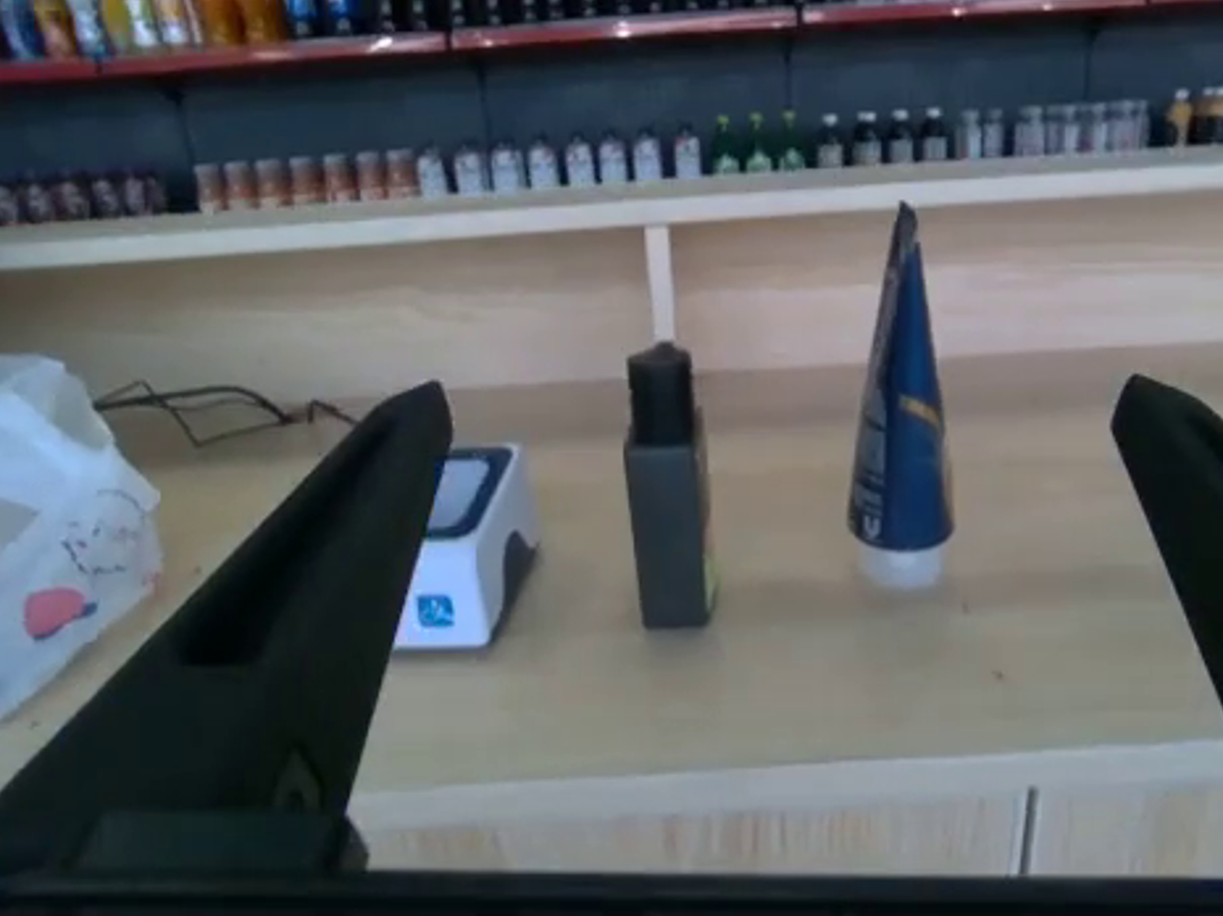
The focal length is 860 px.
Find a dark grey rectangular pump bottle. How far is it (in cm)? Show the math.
Position in the image: (666, 506)
Edge pixels: (654, 346), (680, 626)
Size in the image = √((680 - 654)² + (626 - 346)²) = 281 px
Real size ≈ 14.1 cm
Distance from the camera = focal length · real size / size in the image = 860 · 14.1 / 281 = 43.2 cm
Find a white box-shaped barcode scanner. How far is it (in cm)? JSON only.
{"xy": [479, 538], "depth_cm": 41.6}
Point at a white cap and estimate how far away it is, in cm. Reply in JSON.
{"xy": [903, 569], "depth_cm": 43.8}
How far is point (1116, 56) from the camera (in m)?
2.094
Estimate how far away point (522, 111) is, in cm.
215.3
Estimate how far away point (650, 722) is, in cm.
38.5
